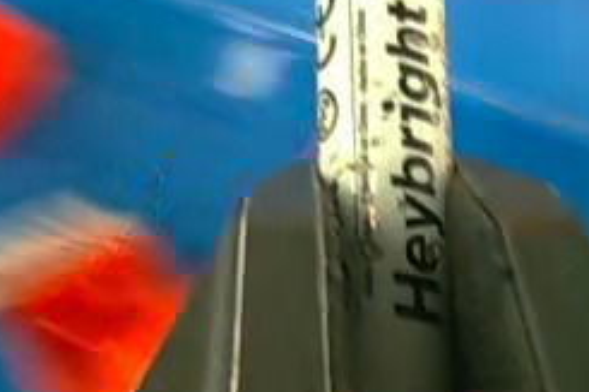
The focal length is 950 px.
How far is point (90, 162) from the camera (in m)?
0.212
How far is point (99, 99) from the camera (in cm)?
22.1
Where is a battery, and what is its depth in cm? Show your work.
Pixel: (383, 61)
Edge pixels: (323, 181), (448, 181)
Size in the image = 448 - 323 = 125 px
True size ≈ 1.2 cm
Distance = focal length · true size / size in the image = 950 · 1.2 / 125 = 9.1 cm
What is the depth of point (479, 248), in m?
0.078
